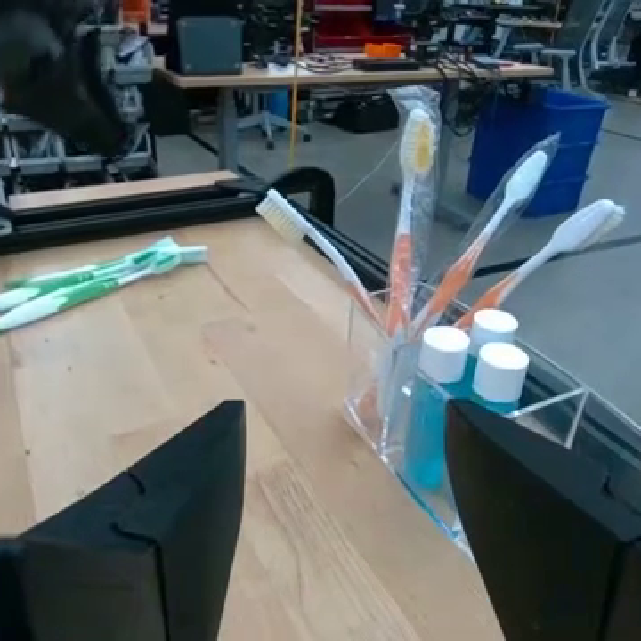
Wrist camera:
If a laser pointer held at the white-and-orange toothbrush @ <419, 136> put its dot on the green-bristled toothbrush @ <63, 300>, in which direction across the image was it shining, left or right? left
Which way do you tap the white-and-orange toothbrush @ <419, 136>, left or right in this view, to close the gap between it and the green-bristled toothbrush @ <63, 300>? left
If the arm drove the camera straight at either of the white-and-orange toothbrush @ <419, 136> or the green-bristled toothbrush @ <63, 300> at the same speed, which would leave more time to stop before impact? the green-bristled toothbrush
If the image is revealed gradually from the bottom up, which of the green-bristled toothbrush @ <63, 300> or the white-and-orange toothbrush @ <419, 136> appears last? the white-and-orange toothbrush
